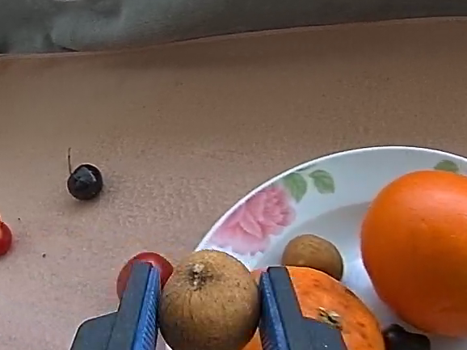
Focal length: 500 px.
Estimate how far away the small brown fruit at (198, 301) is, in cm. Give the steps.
Real span ≈ 2.3 cm
Edges: (167, 281), (251, 335)
Apparent span = √((251 − 167)² + (335 − 281)²) = 100 px
Distance = focal length × real span / apparent span = 500 × 2.3 / 100 = 11.5 cm
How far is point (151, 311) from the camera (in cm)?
10.4
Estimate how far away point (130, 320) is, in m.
0.094
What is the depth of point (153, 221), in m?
0.307
